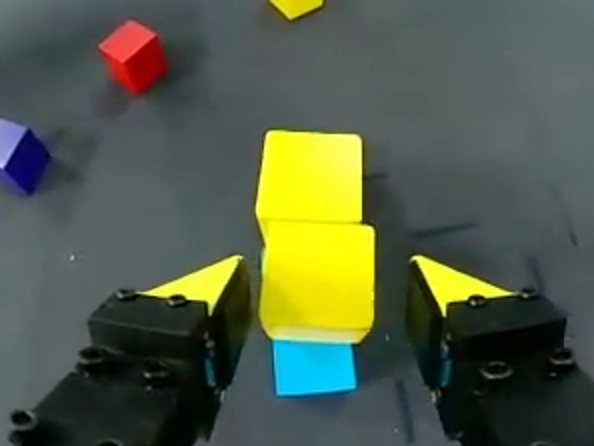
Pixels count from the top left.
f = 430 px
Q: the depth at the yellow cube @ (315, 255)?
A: About 11.8 centimeters
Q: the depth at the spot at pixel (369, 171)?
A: About 22.4 centimeters
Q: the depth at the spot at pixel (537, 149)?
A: About 22.2 centimeters
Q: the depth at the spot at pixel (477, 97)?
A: About 24.0 centimeters
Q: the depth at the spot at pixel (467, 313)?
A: About 8.3 centimeters
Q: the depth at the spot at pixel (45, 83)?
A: About 26.1 centimeters
